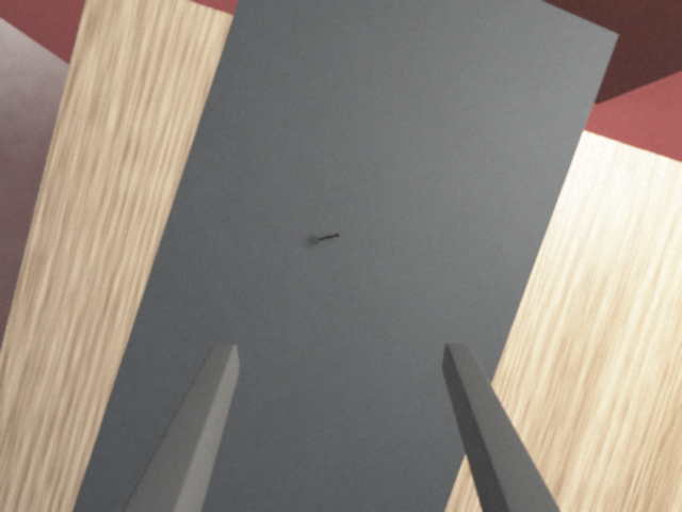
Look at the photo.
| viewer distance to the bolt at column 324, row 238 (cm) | 38.4 |
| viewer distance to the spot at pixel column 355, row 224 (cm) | 39.1 |
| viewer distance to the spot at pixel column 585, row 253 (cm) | 41.5 |
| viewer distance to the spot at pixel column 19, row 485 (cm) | 38.1 |
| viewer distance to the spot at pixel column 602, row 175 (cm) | 41.1 |
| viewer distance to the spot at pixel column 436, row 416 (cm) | 41.3 |
